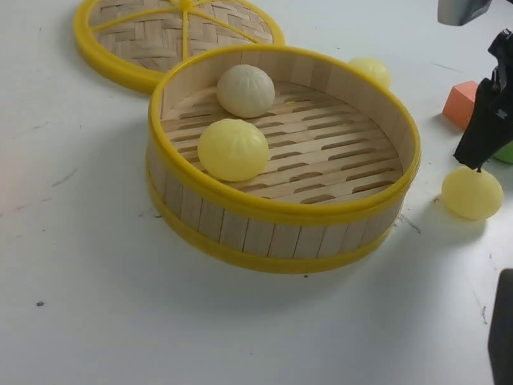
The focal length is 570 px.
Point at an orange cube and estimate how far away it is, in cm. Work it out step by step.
Location: (460, 103)
Edges: (453, 123), (467, 82)
Span in the image = sqrt((467 - 453)**2 + (123 - 82)**2) = 43 px
Real span ~ 4.8 cm
Depth = focal length * real span / span in the image = 570 * 4.8 / 43 = 63.6 cm
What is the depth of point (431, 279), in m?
0.462
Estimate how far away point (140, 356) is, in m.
0.358
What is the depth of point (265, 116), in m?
0.539
